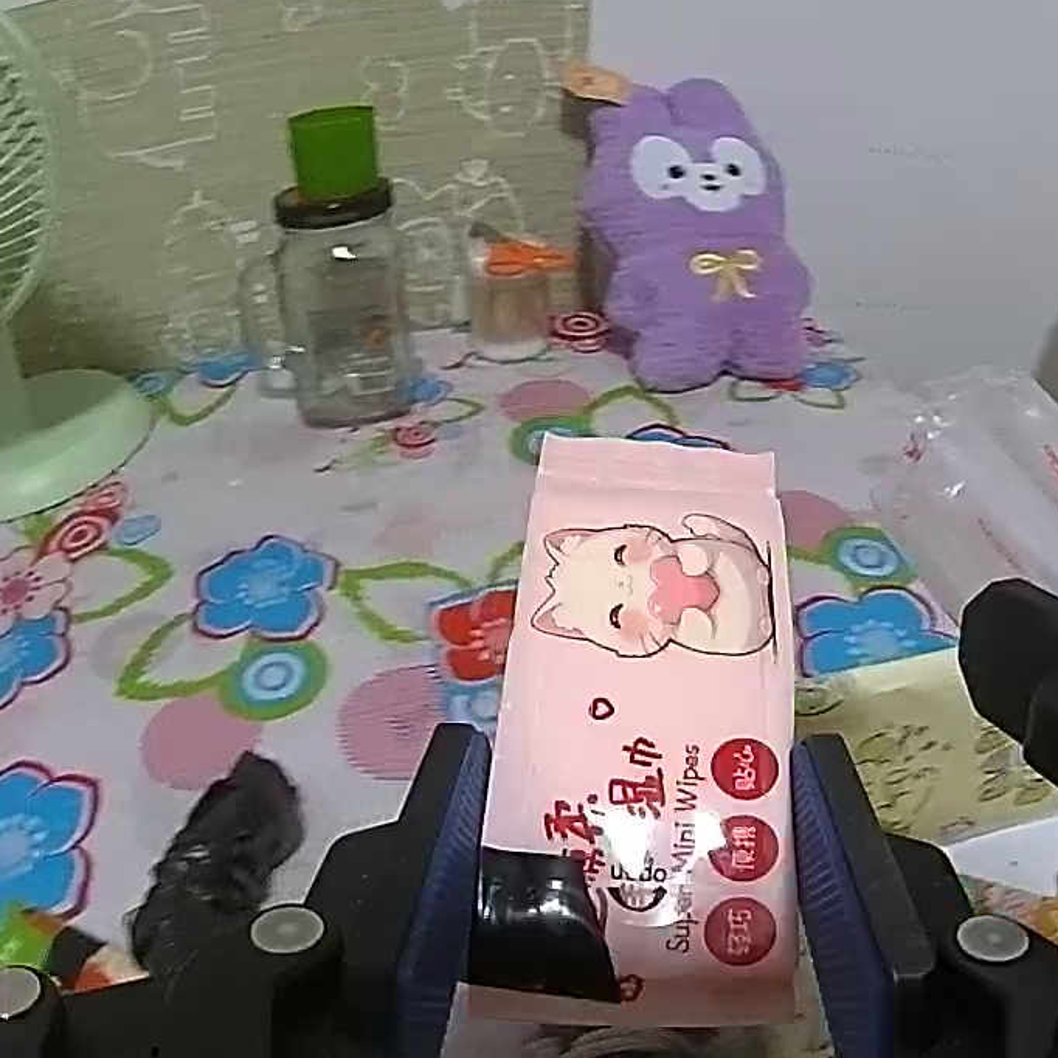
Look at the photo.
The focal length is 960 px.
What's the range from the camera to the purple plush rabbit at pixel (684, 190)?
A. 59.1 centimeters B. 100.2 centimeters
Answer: A
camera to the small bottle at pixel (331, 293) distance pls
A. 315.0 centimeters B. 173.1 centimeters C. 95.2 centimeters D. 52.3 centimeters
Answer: D
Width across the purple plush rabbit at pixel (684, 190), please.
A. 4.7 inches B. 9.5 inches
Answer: A
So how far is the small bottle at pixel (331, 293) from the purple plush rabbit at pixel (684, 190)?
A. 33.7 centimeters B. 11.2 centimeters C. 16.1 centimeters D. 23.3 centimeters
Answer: D
